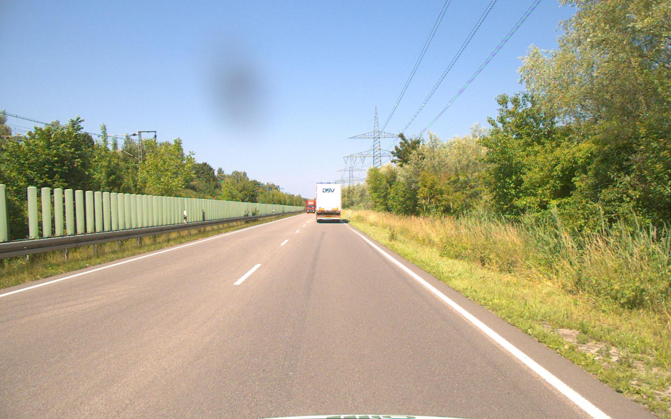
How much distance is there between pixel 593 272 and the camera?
9.38 m

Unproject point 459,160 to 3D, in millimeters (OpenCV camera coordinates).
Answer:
(9122, -3357, 43477)

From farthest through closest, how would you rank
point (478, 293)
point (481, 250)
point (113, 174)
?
point (113, 174), point (481, 250), point (478, 293)

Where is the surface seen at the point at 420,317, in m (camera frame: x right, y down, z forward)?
(1.12, 1.50, 7.99)

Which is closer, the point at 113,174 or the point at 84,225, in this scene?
the point at 84,225

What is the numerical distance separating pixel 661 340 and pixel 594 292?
371 centimetres

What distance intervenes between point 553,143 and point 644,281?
1261 centimetres

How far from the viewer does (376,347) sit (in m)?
6.24

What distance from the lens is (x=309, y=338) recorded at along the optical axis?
6626mm

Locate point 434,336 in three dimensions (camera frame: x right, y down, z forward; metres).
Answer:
(1.12, 1.49, 6.76)

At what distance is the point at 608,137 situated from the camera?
1387cm

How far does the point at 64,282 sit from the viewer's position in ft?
38.0

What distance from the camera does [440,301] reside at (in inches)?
369

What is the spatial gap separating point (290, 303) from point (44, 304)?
389 centimetres

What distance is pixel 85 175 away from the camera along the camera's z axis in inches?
879

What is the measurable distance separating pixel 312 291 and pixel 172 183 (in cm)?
2755

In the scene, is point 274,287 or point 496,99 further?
point 496,99

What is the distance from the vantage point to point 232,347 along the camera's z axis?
6.20 metres

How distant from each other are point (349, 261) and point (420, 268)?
2.63 m

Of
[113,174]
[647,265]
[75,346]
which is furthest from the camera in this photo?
[113,174]

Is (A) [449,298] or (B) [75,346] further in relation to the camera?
(A) [449,298]

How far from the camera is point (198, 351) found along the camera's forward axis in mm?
6065

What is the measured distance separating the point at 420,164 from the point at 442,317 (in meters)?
36.3
